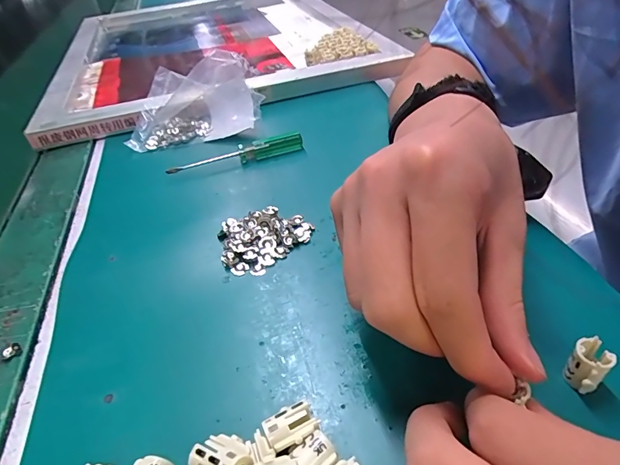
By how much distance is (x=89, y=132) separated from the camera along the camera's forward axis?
39.5 cm

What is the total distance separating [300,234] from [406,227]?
127mm

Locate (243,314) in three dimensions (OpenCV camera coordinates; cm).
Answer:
(-3.8, 4.6, 22.7)

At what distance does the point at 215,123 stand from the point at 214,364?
268 mm

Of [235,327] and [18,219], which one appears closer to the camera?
[235,327]

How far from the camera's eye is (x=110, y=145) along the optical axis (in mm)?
398

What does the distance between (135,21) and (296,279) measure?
69.1cm

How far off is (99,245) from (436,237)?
23.2 centimetres

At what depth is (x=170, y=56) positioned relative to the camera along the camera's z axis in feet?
1.89

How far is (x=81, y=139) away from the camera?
39.7 cm

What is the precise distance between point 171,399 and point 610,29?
1.069ft

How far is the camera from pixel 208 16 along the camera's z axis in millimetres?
746

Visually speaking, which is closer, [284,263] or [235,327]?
[235,327]

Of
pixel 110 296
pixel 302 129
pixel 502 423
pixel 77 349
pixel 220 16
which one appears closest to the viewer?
pixel 502 423

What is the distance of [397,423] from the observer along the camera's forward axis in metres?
0.18

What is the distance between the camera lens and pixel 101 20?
0.70 meters

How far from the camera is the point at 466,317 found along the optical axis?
138 mm

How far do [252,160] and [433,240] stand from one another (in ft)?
0.79

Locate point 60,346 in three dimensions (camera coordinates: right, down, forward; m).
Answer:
(-0.135, 0.062, 0.217)

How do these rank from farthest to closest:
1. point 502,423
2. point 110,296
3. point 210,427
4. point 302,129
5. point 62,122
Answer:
point 302,129, point 62,122, point 110,296, point 210,427, point 502,423

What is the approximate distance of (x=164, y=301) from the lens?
23.7 centimetres

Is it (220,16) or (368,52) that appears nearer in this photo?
(368,52)

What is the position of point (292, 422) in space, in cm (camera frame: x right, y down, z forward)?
(-0.7, 7.9, 16.6)
